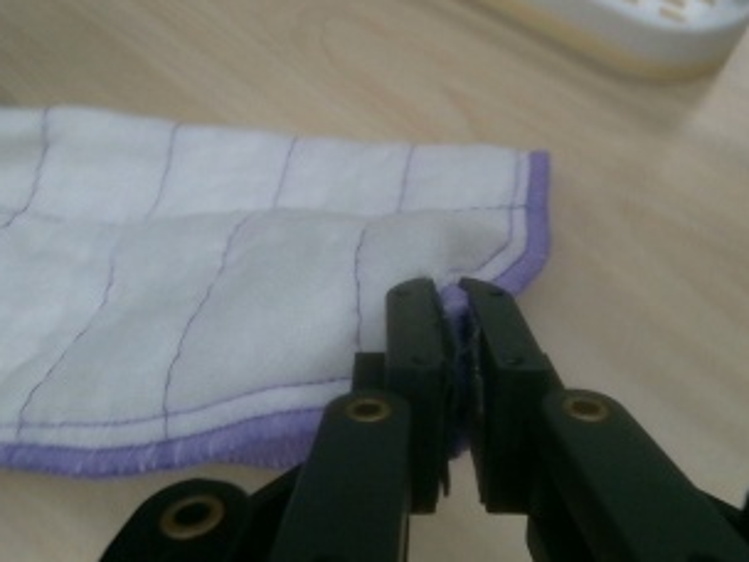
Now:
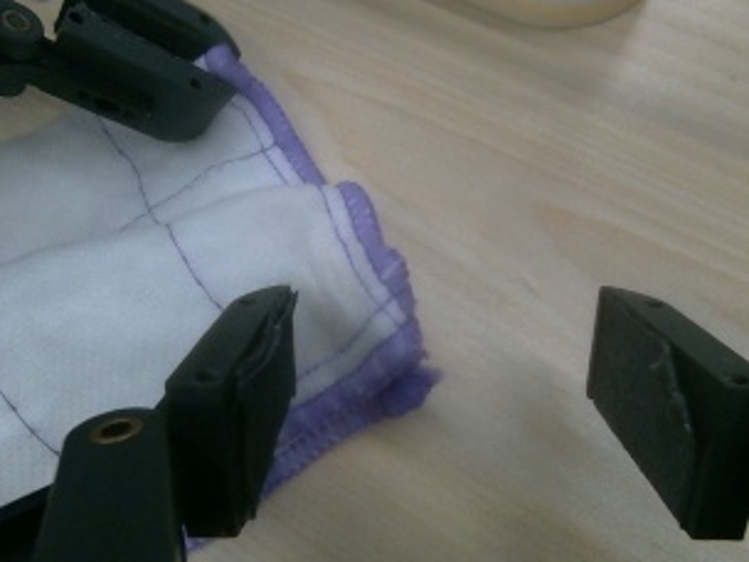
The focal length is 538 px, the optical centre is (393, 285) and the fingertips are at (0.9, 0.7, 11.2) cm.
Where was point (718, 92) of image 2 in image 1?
out of view
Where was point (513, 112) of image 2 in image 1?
[609, 135]
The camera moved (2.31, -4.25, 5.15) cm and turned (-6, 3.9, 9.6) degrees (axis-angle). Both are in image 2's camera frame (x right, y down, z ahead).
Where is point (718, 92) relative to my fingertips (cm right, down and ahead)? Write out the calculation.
In image 1: out of view, so can't triangulate
Estimated depth ≈ 15.1 cm
Right of the camera = (x - centre x) · depth / focal length = (718 - 393) · 15.1 / 538 = 9.1 cm
Down from the camera = (y - centre y) · depth / focal length = (92 - 285) · 15.1 / 538 = -5.4 cm
From the fingertips = (right, down, depth) - fingertips = (9.1, -5.4, 15.1) - (0.9, 0.7, 11.2) = (8.2, -6.1, 3.9) cm
Is that point where the fingertips would close? no
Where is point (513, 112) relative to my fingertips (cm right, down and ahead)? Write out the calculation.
In image 1: (609, 135)
Lens distortion: small
Corrected for the turn = (609, 135) rotated by (6, -3.9, -9.6) degrees = (542, 45)
Shift in y = 45 - 112 = -67 px
Pixels from centre = 45 - 285 = -240 px
Depth = (focal length · move down - pixels from centre · move ahead) / shift = (538 · (-4.25) - (-240) · 5.15) / (-67) = (-2286.5 - (-1236)) / (-67) = -1050.5 / (-67) = 15.7 cm
Right of the camera = (x - centre x) · depth / focal length = (513 - 393) · 15.7 / 538 = 3.5 cm
Down from the camera = (y - centre y) · depth / focal length = (112 - 285) · 15.7 / 538 = -5.0 cm
From the fingertips = (right, down, depth) - fingertips = (3.5, -5.0, 15.7) - (0.9, 0.7, 11.2) = (2.6, -5.7, 4.5) cm
Is that point where the fingertips would close? no
